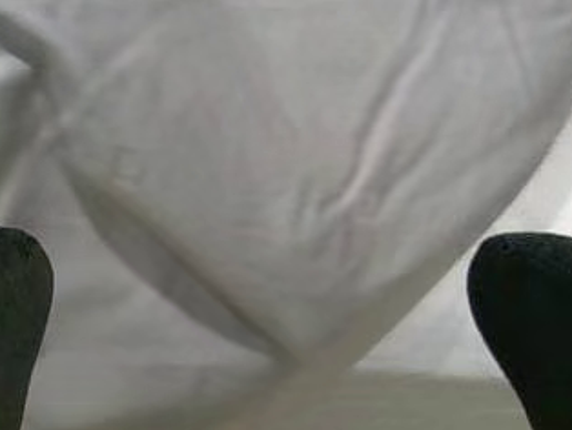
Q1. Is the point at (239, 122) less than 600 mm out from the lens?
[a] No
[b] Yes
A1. b

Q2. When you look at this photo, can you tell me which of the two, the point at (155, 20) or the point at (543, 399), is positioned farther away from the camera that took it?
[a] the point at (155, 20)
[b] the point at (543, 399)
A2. a

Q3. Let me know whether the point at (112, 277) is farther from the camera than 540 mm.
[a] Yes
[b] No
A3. b

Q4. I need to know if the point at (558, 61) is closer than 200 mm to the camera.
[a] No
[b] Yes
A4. a

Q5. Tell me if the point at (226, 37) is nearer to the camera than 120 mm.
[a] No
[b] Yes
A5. a

